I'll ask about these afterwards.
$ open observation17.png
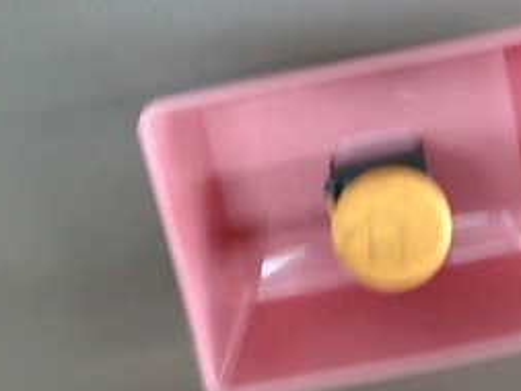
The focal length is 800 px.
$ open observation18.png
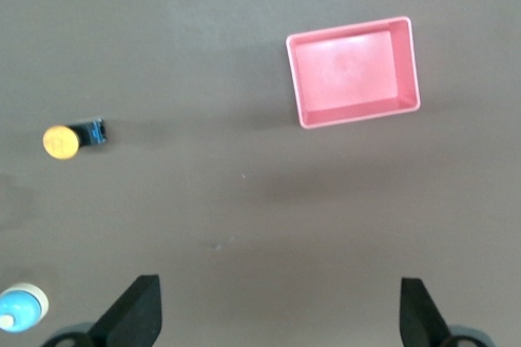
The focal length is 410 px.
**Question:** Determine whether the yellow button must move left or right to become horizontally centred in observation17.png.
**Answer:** left

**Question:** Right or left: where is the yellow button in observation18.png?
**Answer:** left

